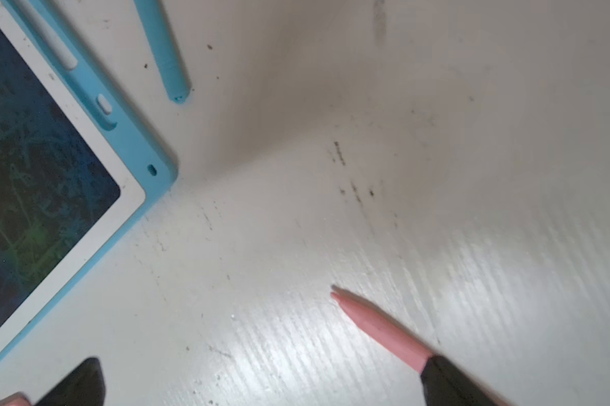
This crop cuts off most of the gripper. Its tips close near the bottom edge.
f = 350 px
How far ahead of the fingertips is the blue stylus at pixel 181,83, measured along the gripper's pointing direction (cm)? 7.3 cm
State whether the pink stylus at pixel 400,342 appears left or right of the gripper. right
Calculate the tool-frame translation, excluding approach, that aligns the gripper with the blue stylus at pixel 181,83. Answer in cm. left by 3.0 cm; up by 6.1 cm
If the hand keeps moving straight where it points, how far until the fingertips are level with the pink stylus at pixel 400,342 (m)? 0.030 m
